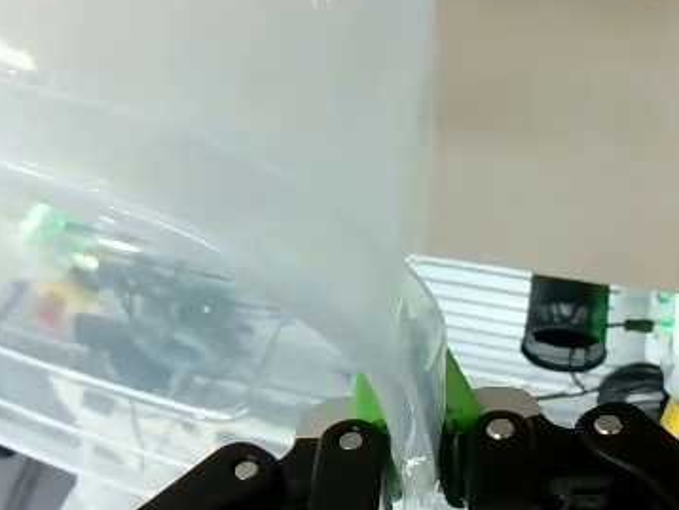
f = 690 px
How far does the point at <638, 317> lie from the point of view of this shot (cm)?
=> I'd estimate 60.9 cm.
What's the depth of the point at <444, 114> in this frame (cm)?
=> Approximately 35.4 cm.
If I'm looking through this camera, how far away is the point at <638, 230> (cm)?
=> It's about 38.3 cm away.
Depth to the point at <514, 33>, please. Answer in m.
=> The depth is 0.303 m.
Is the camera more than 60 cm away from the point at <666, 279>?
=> nope
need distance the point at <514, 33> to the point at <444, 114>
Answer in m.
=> 0.065 m
